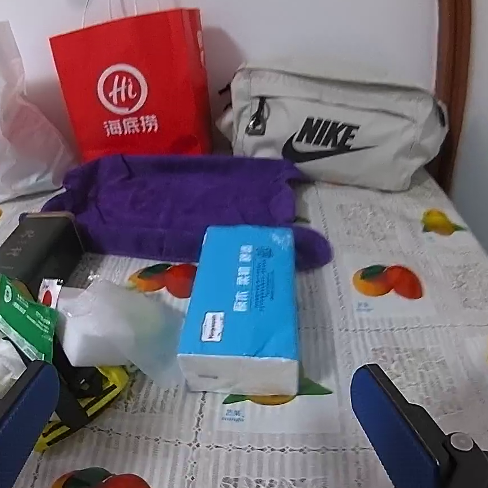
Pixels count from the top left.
Query: Suppose a drawer is sized exactly for the grey Nike pouch seen at column 349, row 126. Could the blue tissue pack seen at column 239, row 333 go in it?
Options: no | yes
Result: yes
Query: Which way do you tap the grey Nike pouch seen at column 349, row 126, right or left in this view, to open the gap between it and the blue tissue pack seen at column 239, row 333?
Options: left | right
Result: right
Query: If the image were flipped top-to-bottom, would the blue tissue pack seen at column 239, row 333 lie to the right or left of the grey Nike pouch seen at column 349, row 126?
Options: right | left
Result: left
Query: Would it be wrong to call the white Miniso plastic bag seen at column 3, row 149 the larger one compared with the blue tissue pack seen at column 239, row 333?
Options: no | yes
Result: no
